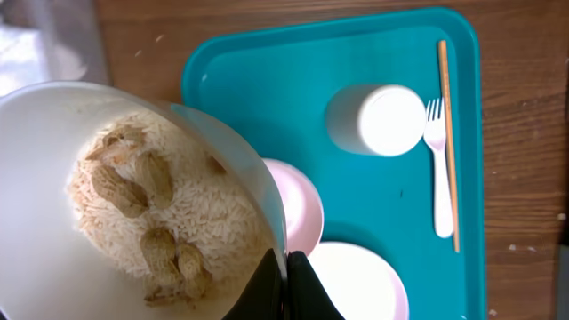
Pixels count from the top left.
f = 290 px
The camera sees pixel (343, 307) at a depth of 341 mm.
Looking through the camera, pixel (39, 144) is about 109 mm away.
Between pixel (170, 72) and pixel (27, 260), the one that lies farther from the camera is pixel (170, 72).
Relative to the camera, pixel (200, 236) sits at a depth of 141 mm.
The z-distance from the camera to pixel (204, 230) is 140 mm.
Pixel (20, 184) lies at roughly 111 mm from the camera.
